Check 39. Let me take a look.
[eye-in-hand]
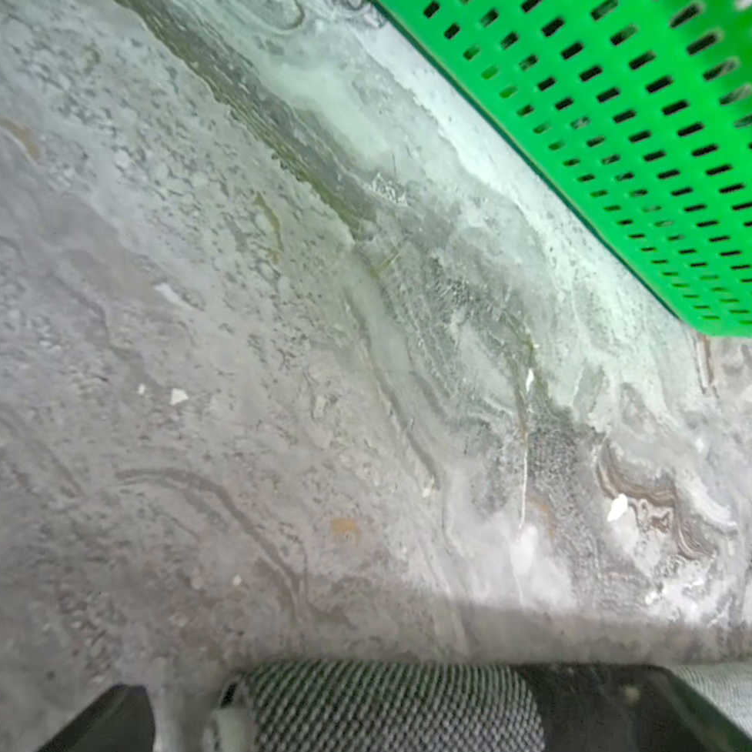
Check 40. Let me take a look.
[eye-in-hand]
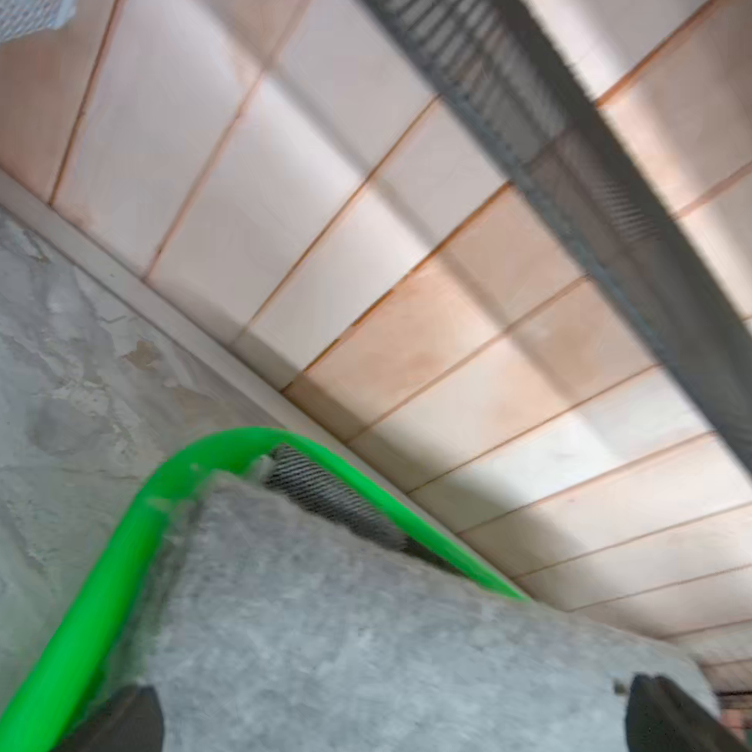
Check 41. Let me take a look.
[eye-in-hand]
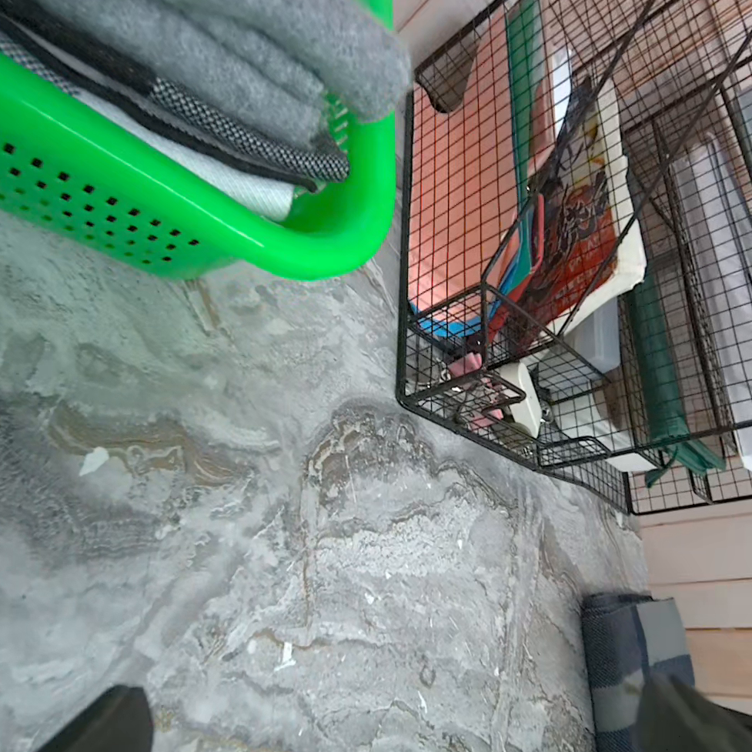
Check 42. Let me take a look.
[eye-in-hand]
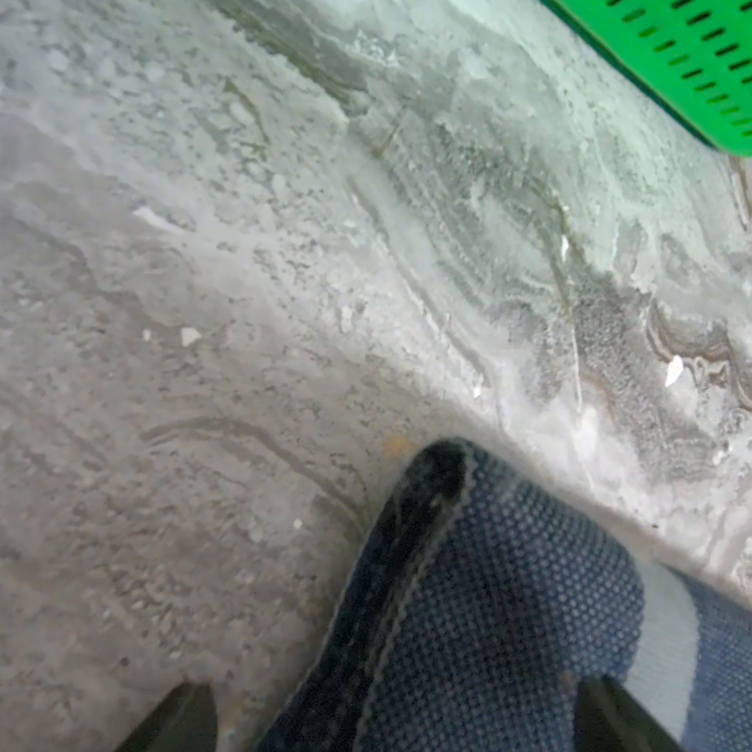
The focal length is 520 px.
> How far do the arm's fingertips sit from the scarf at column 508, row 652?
2.3 cm.
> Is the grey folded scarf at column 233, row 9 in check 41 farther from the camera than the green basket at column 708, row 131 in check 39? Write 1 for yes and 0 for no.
1
